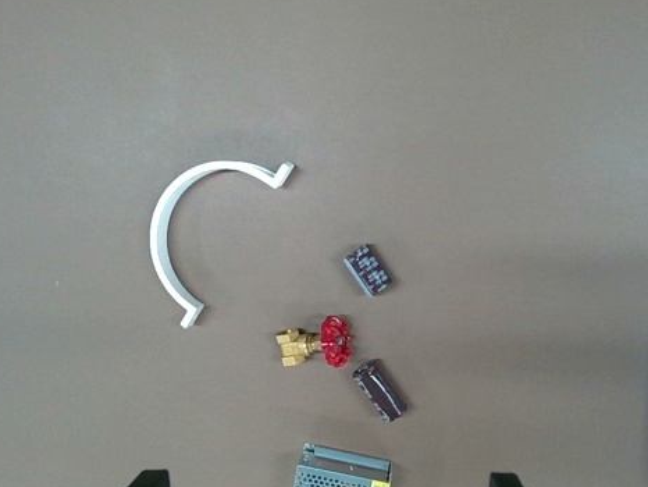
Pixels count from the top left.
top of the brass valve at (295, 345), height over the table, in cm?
2.6 centimetres

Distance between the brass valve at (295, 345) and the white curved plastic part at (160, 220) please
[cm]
18.6 centimetres

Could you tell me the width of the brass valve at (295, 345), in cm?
4.1 centimetres

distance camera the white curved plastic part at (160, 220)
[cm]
54.3 centimetres

